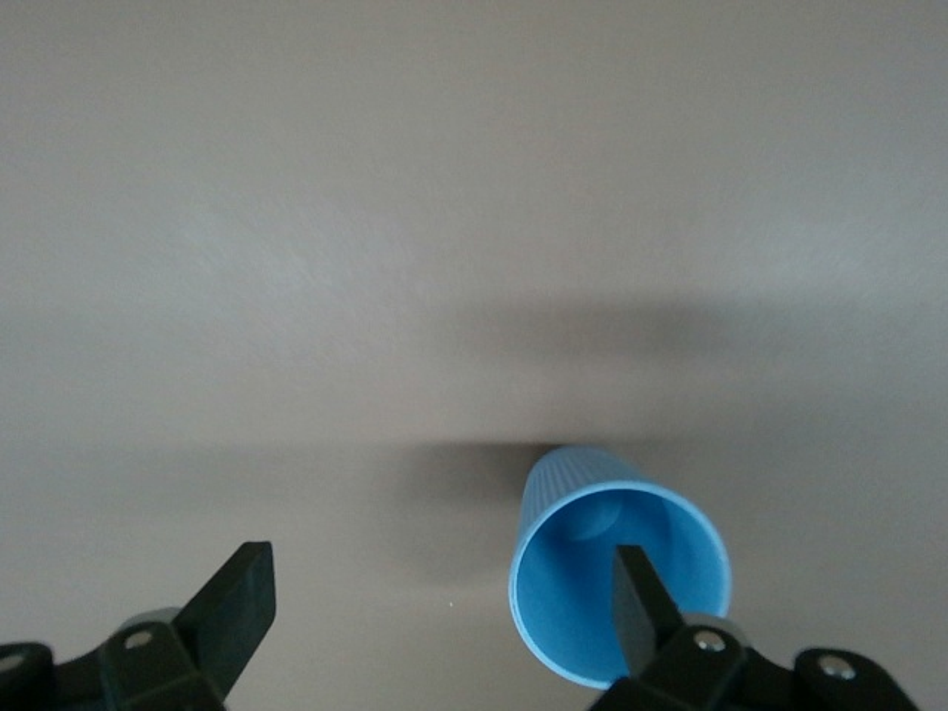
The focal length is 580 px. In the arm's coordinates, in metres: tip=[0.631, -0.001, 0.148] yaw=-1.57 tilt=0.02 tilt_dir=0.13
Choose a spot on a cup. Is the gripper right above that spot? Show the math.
Cup: at (565, 522)
Spot straight below the gripper: (460, 459)
Gap right in the image ≈ 0.055 m
Gap up in the image ≈ -0.034 m
Image right, in the arm's axes = (cos(yaw), sin(yaw)) = (cos(-1.57), sin(-1.57)) = (0.001, -1.000)
Image up, in the arm's axes = (-sin(yaw), cos(yaw)) = (1.000, 0.001)
Move = gap right × image right + gap up × image up = 0.055 × (0.001, -1.000) + (-0.034) × (1.000, 0.001) = (-0.034, -0.055) m
Goal = tip + move = (0.631, -0.001) + (-0.034, -0.055) = (0.597, -0.056) m
Length of the move = √((-0.034)² + (-0.055)²) = 0.065 m
Lined up (within 0.02 m)? 0.065 ≥ 0.02, so no
